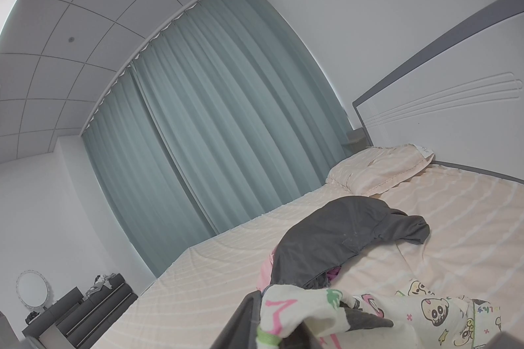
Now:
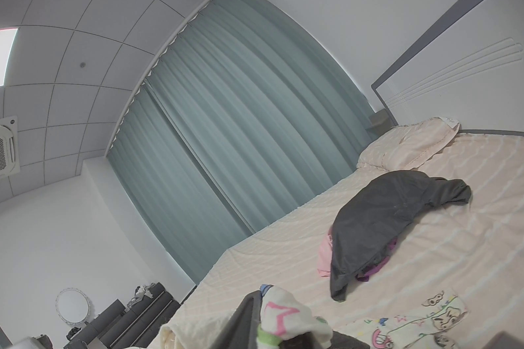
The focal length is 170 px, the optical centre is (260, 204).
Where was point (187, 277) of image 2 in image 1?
[149, 270]
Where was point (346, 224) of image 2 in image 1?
[290, 246]
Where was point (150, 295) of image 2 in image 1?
[109, 286]
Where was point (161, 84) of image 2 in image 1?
[146, 70]
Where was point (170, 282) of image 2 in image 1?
[131, 274]
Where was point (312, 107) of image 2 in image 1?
[291, 116]
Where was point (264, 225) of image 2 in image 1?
[228, 228]
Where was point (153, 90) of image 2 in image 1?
[137, 74]
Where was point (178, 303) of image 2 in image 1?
[136, 297]
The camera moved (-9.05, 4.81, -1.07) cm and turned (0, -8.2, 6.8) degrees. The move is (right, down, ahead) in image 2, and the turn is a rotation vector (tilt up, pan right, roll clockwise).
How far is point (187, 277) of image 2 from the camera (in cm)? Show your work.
Same point in image 1: (149, 270)
Lens distortion: too large to triangulate
Estimated depth ~ 258.2 cm
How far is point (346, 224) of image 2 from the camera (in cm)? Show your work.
Same point in image 1: (290, 246)
Lens distortion: too large to triangulate
Estimated depth ~ 48.4 cm
